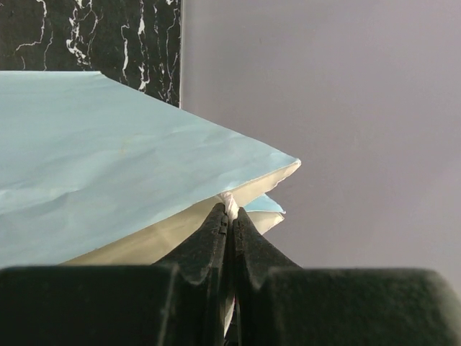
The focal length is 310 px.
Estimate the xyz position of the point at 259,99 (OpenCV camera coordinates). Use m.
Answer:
(0.057, -0.144, 0.609)

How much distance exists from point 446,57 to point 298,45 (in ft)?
0.77

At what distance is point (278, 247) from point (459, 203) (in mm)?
310

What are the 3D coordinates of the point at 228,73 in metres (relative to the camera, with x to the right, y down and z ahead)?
(-0.005, -0.202, 0.637)

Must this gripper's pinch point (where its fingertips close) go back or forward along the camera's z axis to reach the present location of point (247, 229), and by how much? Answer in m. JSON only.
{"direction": "back", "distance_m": 0.039}

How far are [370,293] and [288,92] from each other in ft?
1.91

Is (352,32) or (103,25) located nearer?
(103,25)

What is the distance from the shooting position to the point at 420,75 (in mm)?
484

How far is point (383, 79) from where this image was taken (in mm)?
508

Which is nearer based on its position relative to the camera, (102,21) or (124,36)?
(102,21)

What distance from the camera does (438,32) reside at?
1.547ft

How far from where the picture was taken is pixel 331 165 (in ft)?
1.81

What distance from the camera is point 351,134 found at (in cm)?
53.5

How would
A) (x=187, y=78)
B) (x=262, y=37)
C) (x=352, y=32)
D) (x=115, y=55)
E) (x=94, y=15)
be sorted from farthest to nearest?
1. (x=187, y=78)
2. (x=262, y=37)
3. (x=352, y=32)
4. (x=115, y=55)
5. (x=94, y=15)

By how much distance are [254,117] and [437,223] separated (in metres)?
0.36

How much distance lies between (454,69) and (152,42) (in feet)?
1.62

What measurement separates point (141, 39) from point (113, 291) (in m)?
0.57

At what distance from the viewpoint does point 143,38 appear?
1.751 feet

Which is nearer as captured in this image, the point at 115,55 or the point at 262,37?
the point at 115,55

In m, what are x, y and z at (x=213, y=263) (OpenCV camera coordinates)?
(-0.004, 0.024, 0.082)

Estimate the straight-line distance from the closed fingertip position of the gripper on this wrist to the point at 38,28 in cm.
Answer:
37.5

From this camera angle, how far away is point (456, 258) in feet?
1.56

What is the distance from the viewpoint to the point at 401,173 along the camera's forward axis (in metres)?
0.50

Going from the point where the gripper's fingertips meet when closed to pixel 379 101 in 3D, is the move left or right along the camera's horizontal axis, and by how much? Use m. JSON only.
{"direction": "right", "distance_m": 0.248}

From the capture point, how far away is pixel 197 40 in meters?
0.66

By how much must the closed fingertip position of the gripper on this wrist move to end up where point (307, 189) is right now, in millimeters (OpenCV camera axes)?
(142, 11, 427)

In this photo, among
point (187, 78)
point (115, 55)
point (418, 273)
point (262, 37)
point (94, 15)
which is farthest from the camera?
point (187, 78)
